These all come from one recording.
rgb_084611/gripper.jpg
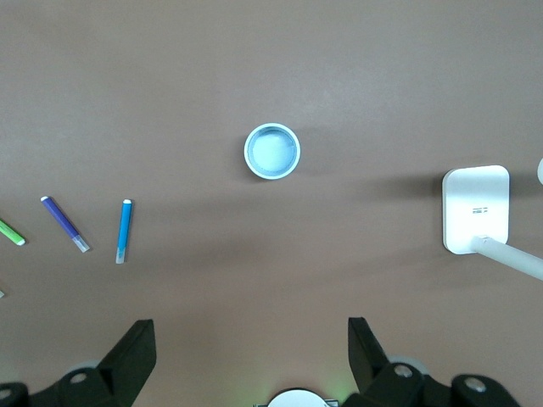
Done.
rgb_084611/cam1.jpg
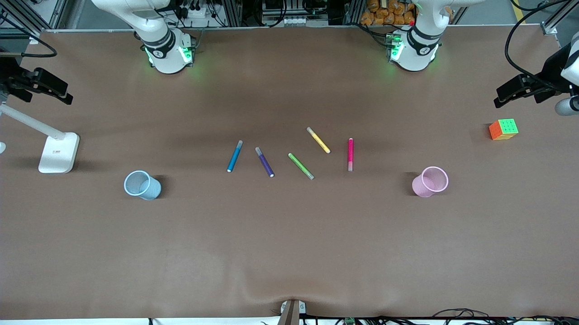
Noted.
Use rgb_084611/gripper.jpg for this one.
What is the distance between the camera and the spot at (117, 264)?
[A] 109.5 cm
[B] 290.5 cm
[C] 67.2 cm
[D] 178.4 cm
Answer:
C
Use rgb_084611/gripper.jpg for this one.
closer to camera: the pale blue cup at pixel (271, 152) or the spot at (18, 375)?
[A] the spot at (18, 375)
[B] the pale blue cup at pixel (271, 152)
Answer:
B
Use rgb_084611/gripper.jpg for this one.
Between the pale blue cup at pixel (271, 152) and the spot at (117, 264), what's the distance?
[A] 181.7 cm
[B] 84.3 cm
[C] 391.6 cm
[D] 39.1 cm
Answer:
D
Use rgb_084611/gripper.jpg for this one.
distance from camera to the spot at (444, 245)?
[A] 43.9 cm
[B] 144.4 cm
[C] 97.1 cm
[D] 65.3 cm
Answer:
D
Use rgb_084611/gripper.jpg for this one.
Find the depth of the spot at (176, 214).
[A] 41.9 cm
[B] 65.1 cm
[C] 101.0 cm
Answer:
B
